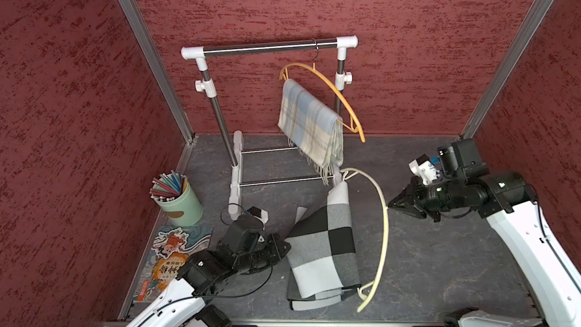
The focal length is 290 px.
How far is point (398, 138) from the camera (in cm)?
122.9
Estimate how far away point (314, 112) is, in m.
0.864
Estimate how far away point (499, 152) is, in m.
1.055
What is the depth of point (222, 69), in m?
1.034
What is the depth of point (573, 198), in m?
0.753
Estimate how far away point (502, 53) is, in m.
0.984
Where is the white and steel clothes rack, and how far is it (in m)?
(232, 144), 1.155 m
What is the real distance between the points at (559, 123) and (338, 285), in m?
0.748
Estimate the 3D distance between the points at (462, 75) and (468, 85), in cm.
6.1
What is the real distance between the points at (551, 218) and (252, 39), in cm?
104.3
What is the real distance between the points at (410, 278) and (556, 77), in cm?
70.6
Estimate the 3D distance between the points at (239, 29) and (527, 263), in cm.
93.1
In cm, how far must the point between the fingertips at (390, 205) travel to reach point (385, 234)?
7.0
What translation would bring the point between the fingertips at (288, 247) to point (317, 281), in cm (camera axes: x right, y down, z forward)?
7.5, 7.8, -2.6
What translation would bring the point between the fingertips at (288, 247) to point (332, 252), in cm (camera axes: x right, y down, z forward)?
11.4, 0.2, -3.3
